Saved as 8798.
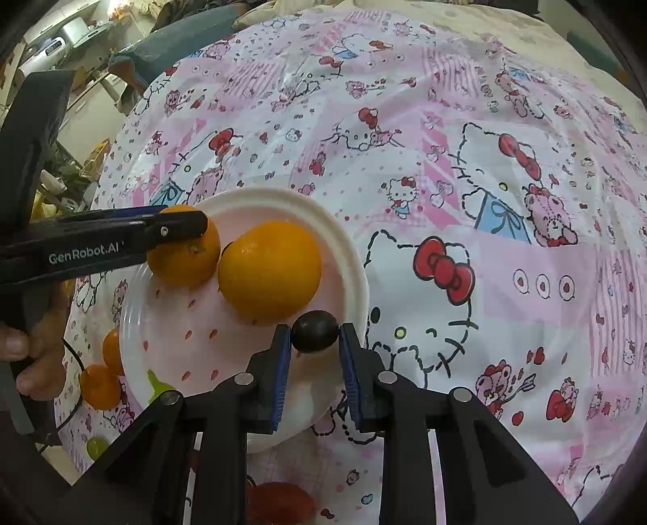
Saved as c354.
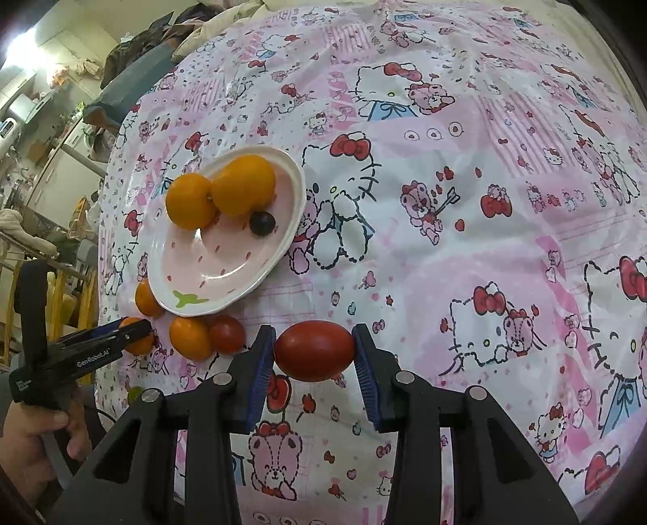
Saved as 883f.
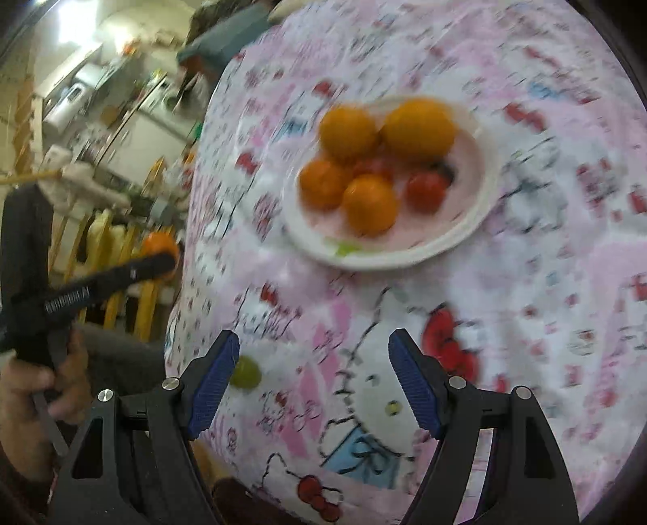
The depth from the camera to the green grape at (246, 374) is 18.8 centimeters.
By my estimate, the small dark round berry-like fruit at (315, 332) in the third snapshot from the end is 11.1 centimeters from the camera.
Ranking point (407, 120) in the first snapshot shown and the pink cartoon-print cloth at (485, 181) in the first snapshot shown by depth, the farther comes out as point (407, 120) in the first snapshot shown.
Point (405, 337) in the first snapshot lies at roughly 13.1 centimeters from the camera.
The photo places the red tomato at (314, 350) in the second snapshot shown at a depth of 10.4 centimeters.
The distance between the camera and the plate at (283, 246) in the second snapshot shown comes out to 18.5 centimeters.
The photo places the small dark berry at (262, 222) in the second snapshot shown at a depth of 22.1 centimeters.
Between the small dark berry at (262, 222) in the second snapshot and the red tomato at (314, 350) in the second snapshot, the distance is 14.8 centimeters.
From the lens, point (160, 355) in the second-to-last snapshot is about 22.3 centimeters away.
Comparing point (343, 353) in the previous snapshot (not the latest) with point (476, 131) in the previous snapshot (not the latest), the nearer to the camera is point (343, 353) in the previous snapshot (not the latest).
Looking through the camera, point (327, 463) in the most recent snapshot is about 13.2 centimeters away.
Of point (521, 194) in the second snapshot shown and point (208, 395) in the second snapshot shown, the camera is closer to point (208, 395) in the second snapshot shown.
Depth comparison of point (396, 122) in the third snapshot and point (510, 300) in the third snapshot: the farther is point (396, 122) in the third snapshot.
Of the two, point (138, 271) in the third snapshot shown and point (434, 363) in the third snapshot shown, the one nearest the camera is point (434, 363) in the third snapshot shown.
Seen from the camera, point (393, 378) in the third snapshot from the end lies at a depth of 7.4 centimeters.
